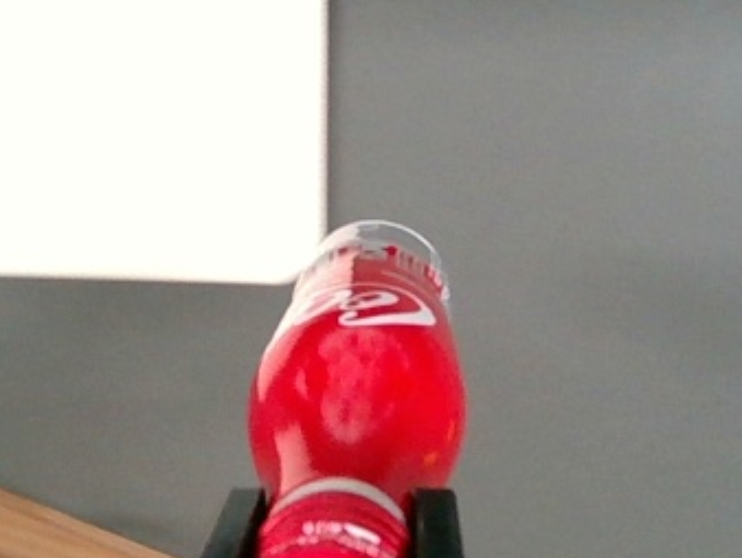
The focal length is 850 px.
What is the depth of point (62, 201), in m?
0.572
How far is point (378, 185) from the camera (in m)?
0.566
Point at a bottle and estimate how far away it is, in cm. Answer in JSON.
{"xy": [358, 383], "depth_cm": 17.3}
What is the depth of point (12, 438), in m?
0.612
